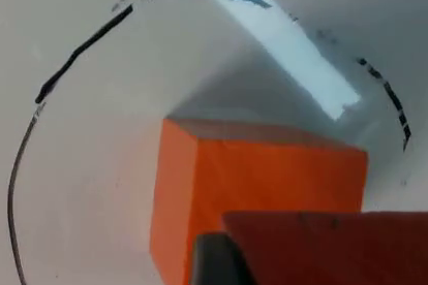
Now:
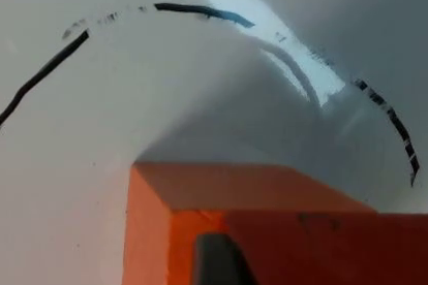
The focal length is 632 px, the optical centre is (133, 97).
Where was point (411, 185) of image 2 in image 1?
[404, 150]
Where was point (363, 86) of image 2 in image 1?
[363, 62]
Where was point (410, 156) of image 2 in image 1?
[403, 124]
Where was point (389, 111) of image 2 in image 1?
[385, 84]
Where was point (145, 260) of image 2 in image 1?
[172, 187]
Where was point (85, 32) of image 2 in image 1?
[130, 6]
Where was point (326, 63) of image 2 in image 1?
[331, 41]
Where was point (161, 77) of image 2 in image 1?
[191, 47]
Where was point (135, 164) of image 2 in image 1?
[167, 119]
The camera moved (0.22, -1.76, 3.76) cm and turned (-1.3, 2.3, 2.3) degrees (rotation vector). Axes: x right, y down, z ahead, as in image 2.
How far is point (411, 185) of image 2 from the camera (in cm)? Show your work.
In image 1: (404, 150)
Lens distortion: small
With the camera's turn undone = (404, 150) rotated by (1.3, -2.3, -2.3) degrees = (376, 125)
Disparity in y = 125 - 185 = -60 px
Pixels from centre = 125 - 97 = 28 px
Depth = (focal length · move down - pixels from centre · move ahead) / disparity = (632 · (-1.76) - 28 · 3.76) / (-60) = (-1112.32 - 105.28) / (-60) = -1217.6 / (-60) = 20.3 cm
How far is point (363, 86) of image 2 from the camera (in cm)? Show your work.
In image 1: (363, 62)
Lens distortion: small
With the camera's turn undone = (363, 62) rotated by (1.3, -2.3, -2.3) degrees = (333, 40)
Disparity in y = 40 - 86 = -46 px
Pixels from centre = 40 - 97 = -57 px
Depth = (focal length · move down - pixels from centre · move ahead) / disparity = (632 · (-1.76) - (-57) · 3.76) / (-46) = (-1112.32 - (-214.32)) / (-46) = -898 / (-46) = 19.5 cm
